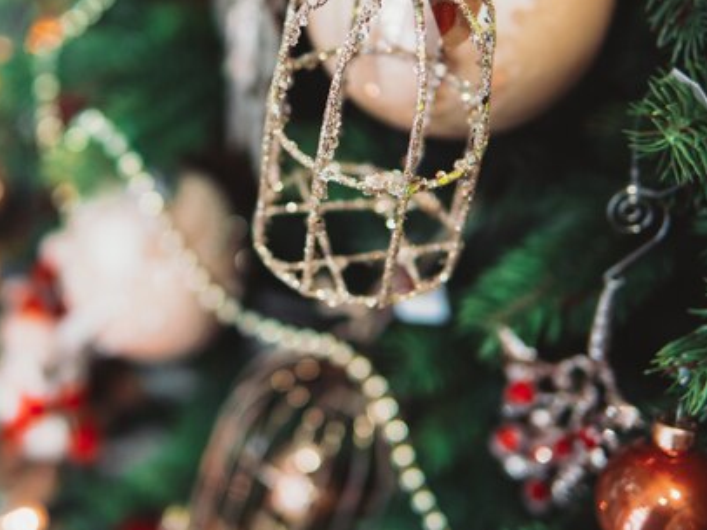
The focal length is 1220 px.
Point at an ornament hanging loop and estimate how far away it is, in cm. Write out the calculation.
Location: (629, 222)
Edge pixels: (592, 358), (634, 156)
Apparent span = sqrt((634 - 592)^2 + (358 - 156)^2) = 206 px
Physical span ≈ 6.7 cm
Depth = focal length * physical span / apparent span = 1220 * 6.7 / 206 = 39.7 cm
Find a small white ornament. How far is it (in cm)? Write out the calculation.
Location: (140, 272)
Edge pixels: (63, 335), (225, 204)
Apparent span = sqrt((225 - 63)^2 + (335 - 204)^2) = 208 px
Physical span ≈ 9.0 cm
Depth = focal length * physical span / apparent span = 1220 * 9.0 / 208 = 52.8 cm
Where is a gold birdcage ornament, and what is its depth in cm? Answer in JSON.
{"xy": [375, 185], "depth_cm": 32.4}
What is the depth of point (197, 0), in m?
0.54
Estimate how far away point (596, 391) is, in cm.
40.6
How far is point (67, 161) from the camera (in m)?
0.52
